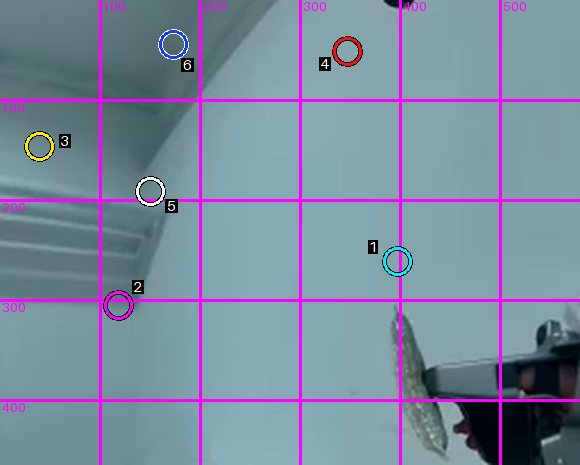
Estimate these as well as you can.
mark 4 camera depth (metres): 1.07
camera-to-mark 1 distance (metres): 0.83
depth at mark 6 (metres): 2.32
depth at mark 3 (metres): 1.82
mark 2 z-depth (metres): 1.92
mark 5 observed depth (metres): 2.11
